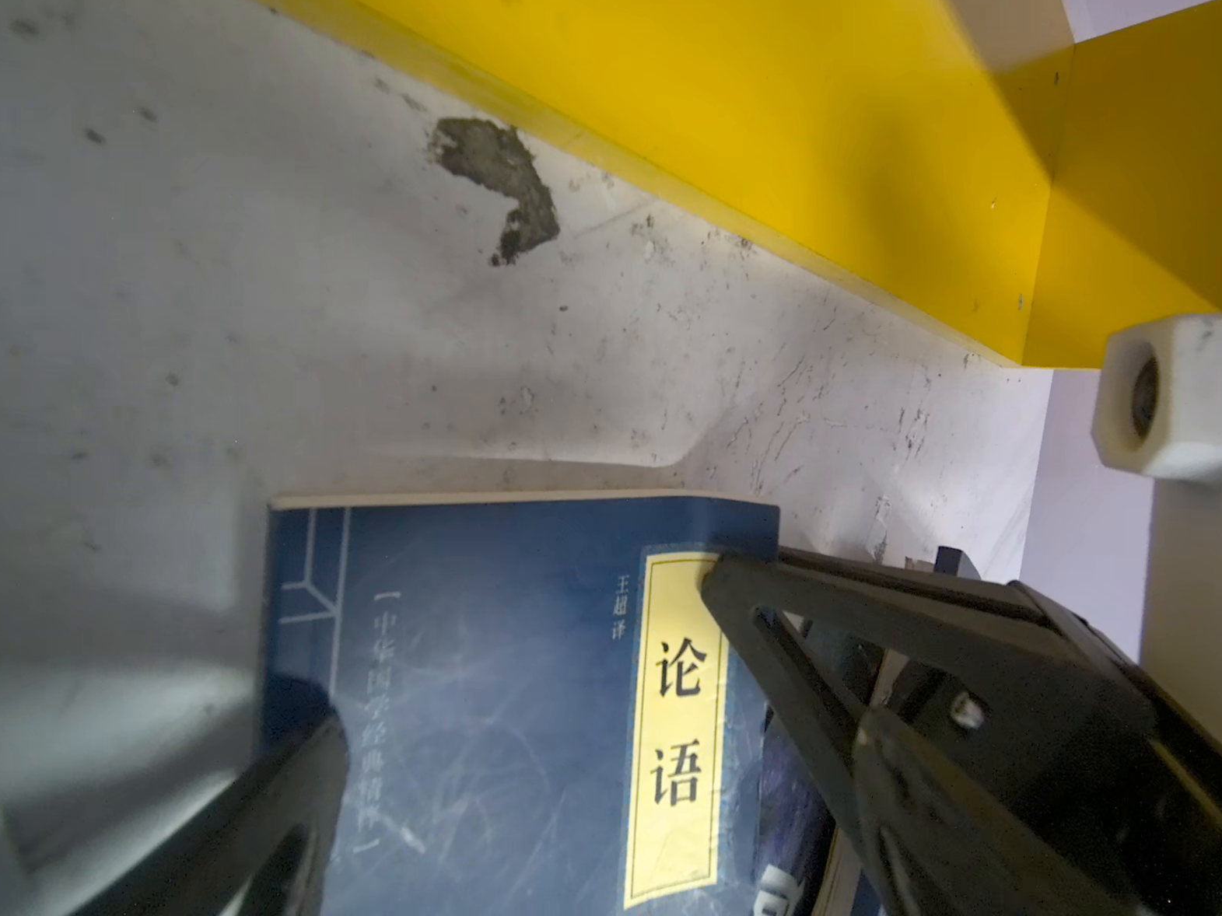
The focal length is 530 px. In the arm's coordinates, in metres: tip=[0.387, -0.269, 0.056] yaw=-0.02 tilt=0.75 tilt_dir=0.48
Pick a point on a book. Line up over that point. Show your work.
Book: pixel (502, 632)
Where the gripper would land: (507, 666)
Error right in the image: about -0.001 m
Error up in the image: about 0.008 m
Image right, in the arm's axes = (cos(yaw), sin(yaw)) = (cos(-0.02), sin(-0.02)) = (1.000, -0.020)
Image up, in the arm's axes = (-sin(yaw), cos(yaw)) = (0.020, 1.000)
Move = error right * image right + error up * image up = -0.001 * (1.000, -0.020) + 0.008 * (0.020, 1.000) = (-0.001, 0.008) m
New position = tip + move = (0.387, -0.269) + (-0.001, 0.008) = (0.386, -0.261) m
Length of the move = sqrt((-0.001)^2 + 0.008^2) = 0.008 m
Already lined up (within 0.02 m)? 0.008 < 0.02, so yes
